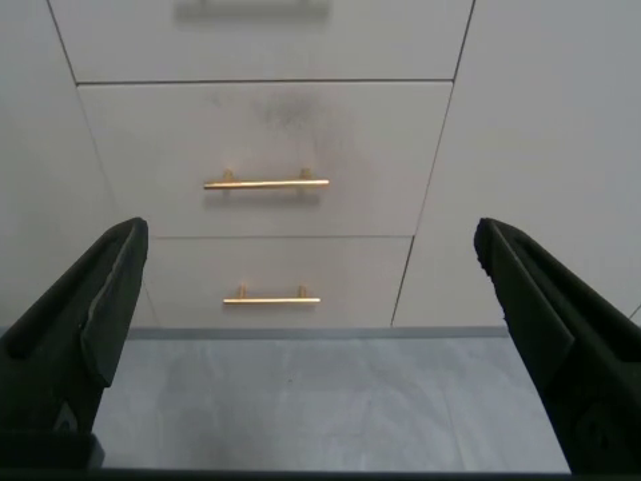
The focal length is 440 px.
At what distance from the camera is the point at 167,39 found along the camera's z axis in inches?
16.26

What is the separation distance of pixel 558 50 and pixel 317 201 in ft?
0.977

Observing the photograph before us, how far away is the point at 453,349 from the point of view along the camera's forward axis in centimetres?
87.6

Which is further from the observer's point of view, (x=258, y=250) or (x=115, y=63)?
(x=258, y=250)

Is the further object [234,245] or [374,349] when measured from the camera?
[374,349]

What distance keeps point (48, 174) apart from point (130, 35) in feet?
0.701

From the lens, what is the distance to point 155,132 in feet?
1.561

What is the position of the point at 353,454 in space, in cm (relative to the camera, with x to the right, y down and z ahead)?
(5.1, 34.5, 71.2)

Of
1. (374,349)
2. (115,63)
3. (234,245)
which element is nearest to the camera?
(115,63)

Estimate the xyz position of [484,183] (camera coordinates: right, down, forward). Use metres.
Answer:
(0.203, -0.071, 0.568)

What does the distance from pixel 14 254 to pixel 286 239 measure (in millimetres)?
394

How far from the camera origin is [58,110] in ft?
1.490

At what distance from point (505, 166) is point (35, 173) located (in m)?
0.571

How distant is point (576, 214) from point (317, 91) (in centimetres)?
40.2

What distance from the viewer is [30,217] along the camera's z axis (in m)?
0.549

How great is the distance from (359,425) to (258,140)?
20.20 inches

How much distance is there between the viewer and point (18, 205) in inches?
21.09

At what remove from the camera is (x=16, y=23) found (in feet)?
1.285

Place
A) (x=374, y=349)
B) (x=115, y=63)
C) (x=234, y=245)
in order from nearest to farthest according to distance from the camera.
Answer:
(x=115, y=63) → (x=234, y=245) → (x=374, y=349)

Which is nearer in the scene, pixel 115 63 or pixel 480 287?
pixel 115 63

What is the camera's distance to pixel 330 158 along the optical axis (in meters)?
0.518

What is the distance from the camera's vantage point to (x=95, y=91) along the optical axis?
44.2cm

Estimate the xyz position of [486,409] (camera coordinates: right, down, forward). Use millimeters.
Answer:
(290, 298, 798)
